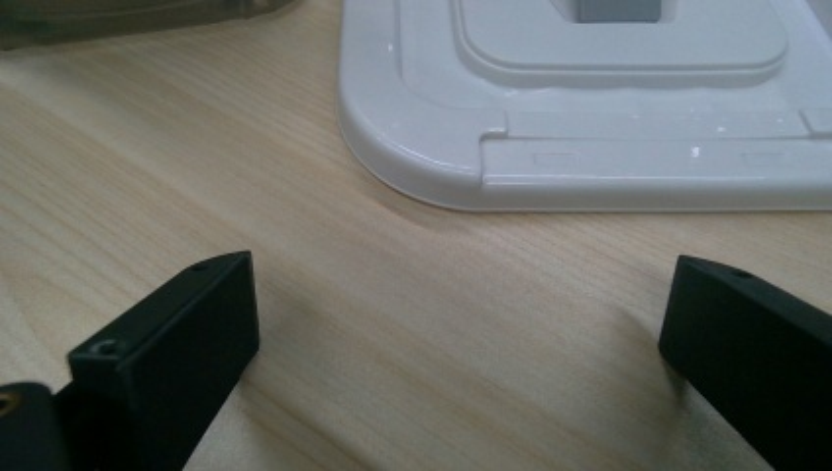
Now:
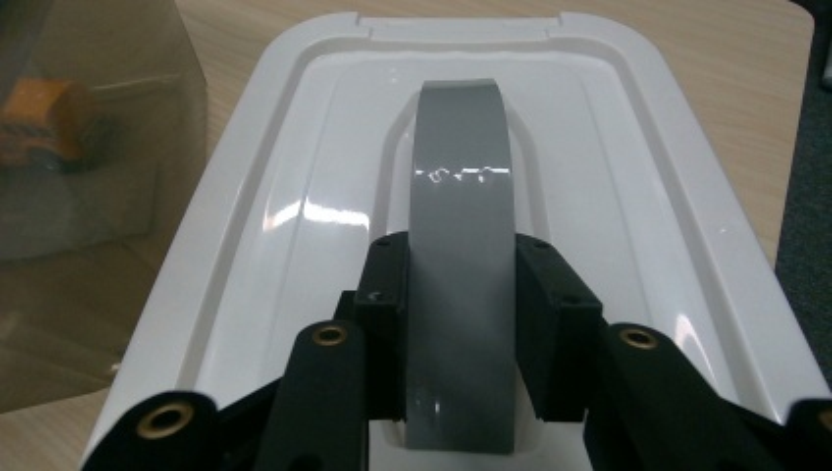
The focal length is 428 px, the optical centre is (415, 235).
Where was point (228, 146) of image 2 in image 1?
out of view
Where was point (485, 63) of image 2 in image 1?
out of view
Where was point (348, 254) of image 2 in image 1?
out of view
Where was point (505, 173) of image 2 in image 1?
out of view
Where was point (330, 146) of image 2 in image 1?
out of view
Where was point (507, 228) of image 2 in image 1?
out of view
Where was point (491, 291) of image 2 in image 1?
out of view
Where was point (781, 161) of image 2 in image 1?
out of view
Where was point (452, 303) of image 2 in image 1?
out of view
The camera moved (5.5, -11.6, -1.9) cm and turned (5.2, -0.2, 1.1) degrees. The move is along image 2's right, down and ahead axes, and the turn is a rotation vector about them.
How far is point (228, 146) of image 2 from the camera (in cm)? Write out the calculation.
Same point in image 1: out of view, so can't triangulate
Depth by eye ≈ 18.5 cm
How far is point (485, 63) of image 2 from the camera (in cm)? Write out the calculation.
Same point in image 1: out of view, so can't triangulate
Depth by eye ≈ 22.3 cm
